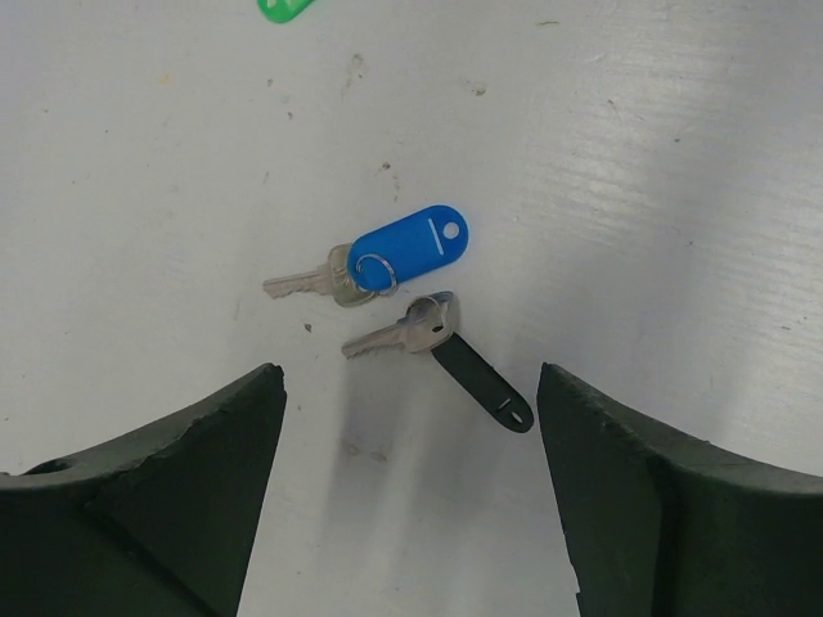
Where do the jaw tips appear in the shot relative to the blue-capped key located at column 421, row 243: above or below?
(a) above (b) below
b
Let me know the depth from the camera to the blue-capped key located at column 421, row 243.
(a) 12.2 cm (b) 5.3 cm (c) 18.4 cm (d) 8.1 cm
c
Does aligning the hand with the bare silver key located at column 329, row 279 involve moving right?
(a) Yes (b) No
b
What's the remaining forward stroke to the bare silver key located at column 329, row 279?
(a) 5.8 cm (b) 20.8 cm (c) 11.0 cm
a
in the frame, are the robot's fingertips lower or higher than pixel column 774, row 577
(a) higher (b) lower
a
